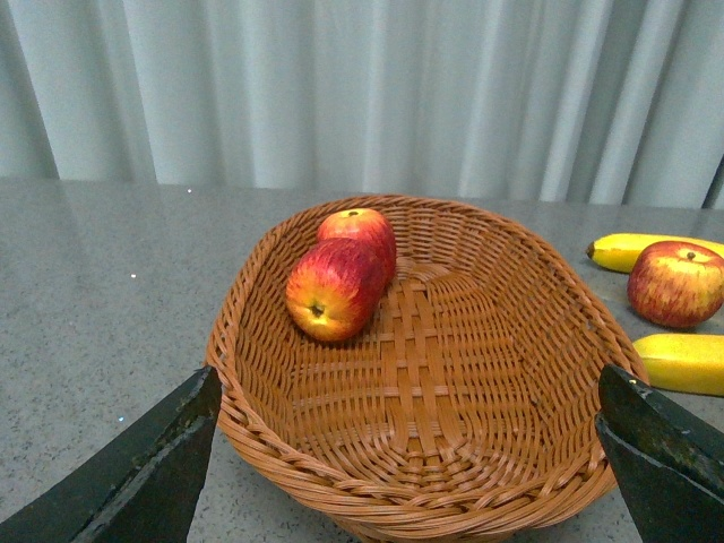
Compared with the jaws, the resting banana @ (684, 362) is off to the right.
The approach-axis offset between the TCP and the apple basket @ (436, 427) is 10.9 centimetres.
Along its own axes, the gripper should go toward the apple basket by 3.5 centimetres to the right and 13.9 centimetres down.
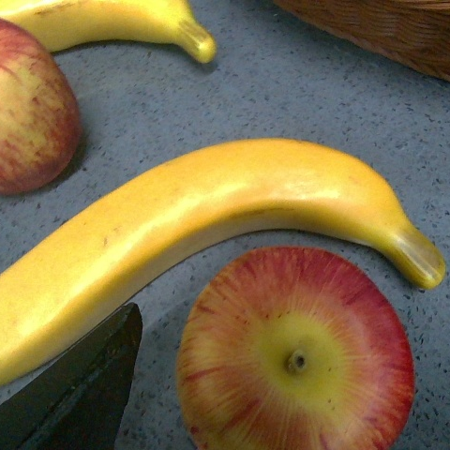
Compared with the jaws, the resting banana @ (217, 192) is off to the left.
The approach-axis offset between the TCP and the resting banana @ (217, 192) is 5.5 centimetres.
